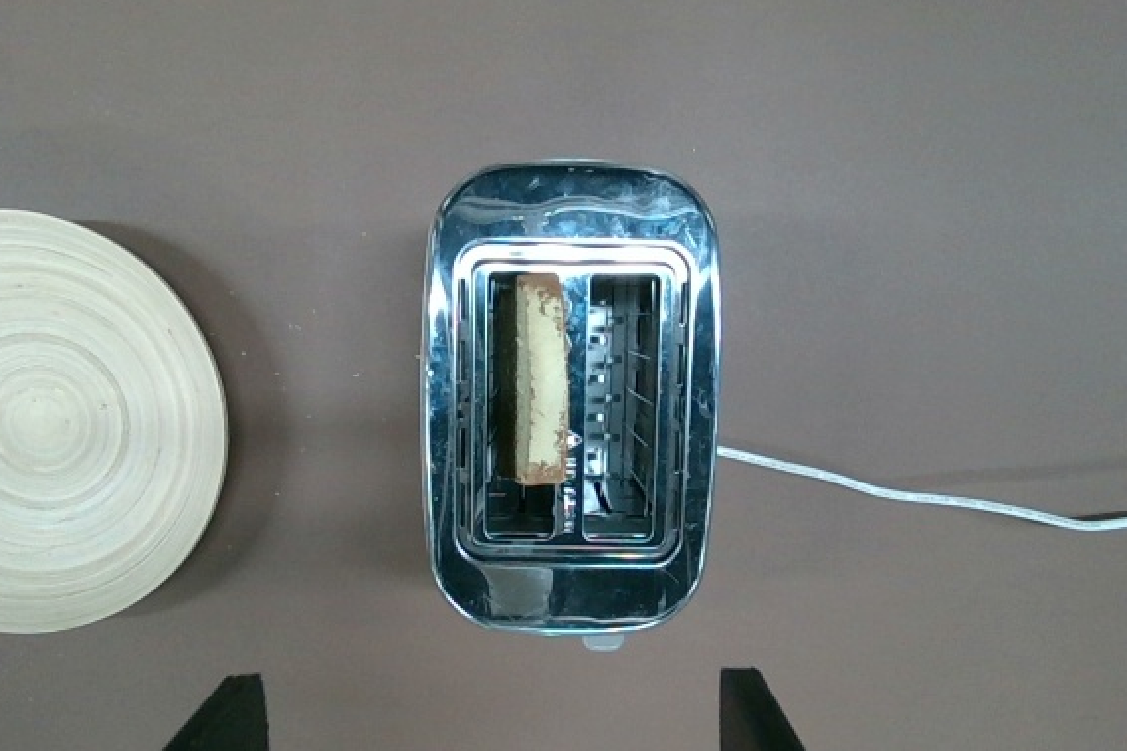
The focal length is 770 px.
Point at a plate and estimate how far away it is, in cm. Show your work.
Pixel: (46, 446)
Edges: (68, 222), (68, 629)
Size in the image = 629 - 222 = 407 px
True size: about 29.4 cm
Distance = focal length * true size / size in the image = 770 * 29.4 / 407 = 55.6 cm
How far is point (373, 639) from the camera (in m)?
0.599
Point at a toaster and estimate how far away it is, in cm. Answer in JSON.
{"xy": [700, 423], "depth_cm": 40.6}
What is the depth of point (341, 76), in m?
0.551
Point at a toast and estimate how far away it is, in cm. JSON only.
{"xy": [541, 377], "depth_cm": 35.9}
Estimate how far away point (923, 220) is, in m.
0.566
